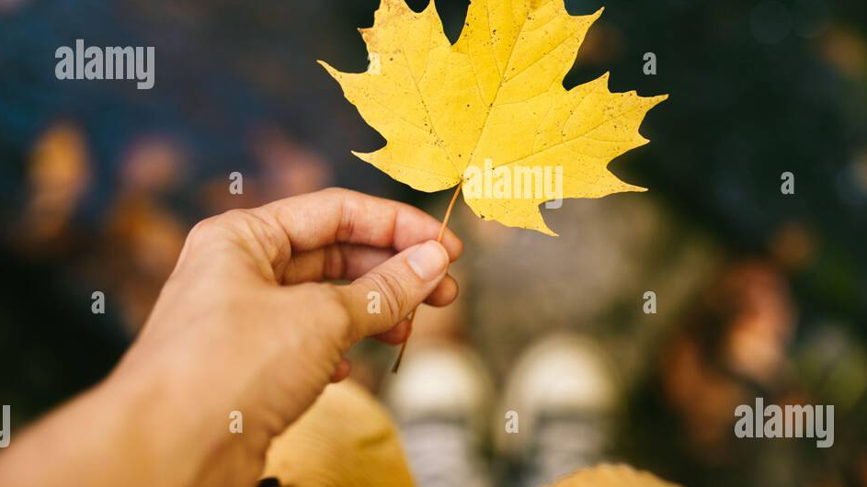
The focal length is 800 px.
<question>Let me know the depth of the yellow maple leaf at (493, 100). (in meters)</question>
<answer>0.285</answer>
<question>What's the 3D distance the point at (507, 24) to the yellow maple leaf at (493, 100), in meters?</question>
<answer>0.027</answer>
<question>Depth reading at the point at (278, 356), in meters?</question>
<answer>0.246</answer>
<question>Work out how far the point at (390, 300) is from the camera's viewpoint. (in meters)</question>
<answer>0.277</answer>
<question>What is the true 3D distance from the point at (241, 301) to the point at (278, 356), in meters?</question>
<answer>0.020</answer>
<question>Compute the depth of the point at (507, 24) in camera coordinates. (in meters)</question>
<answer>0.278</answer>
